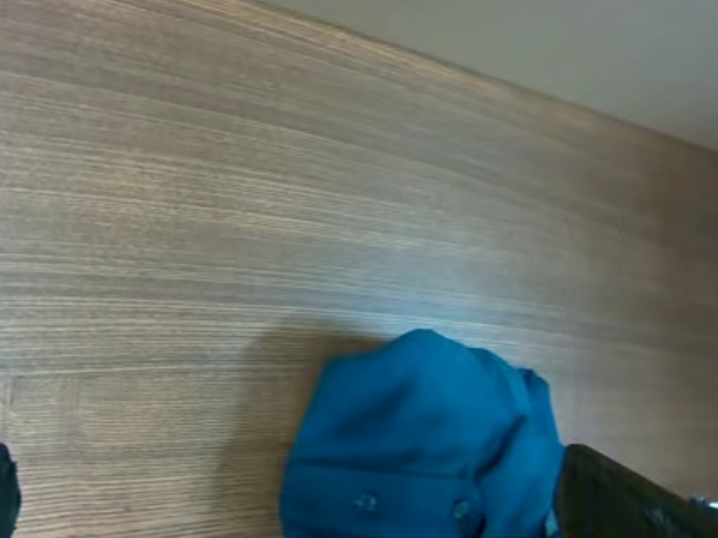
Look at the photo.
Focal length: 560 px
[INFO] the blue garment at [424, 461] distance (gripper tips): 28 centimetres
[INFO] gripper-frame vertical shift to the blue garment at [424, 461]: down by 19 centimetres
